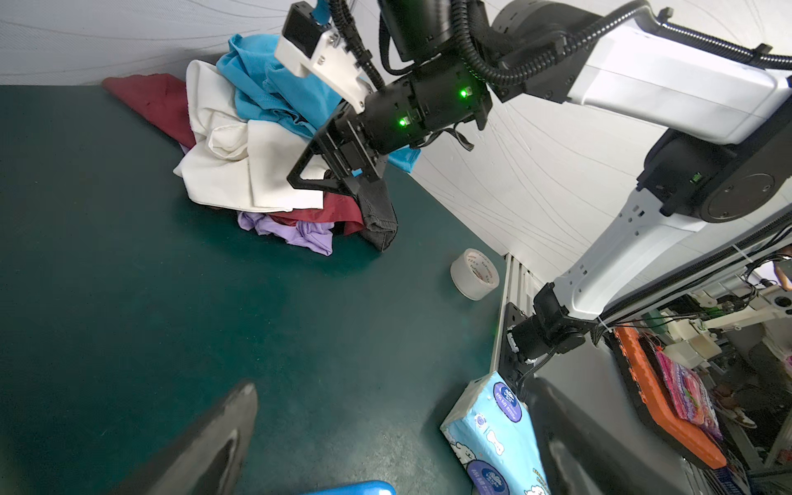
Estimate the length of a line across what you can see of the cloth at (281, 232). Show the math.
Physical size ≈ 12.5 cm
Edges: (240, 227), (331, 239)
Apparent size = √((331 - 240)² + (239 - 227)²) = 92 px
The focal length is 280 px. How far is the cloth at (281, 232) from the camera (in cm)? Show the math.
Distance from the camera = focal length · physical size / apparent size = 280 · 12.5 / 92 = 38.0 cm
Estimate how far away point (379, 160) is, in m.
0.278
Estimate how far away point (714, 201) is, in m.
0.296
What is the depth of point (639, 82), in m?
0.224
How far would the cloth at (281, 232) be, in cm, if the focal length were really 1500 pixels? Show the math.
Distance from the camera = focal length · physical size / apparent size = 1500 · 12.5 / 92 = 203.8 cm
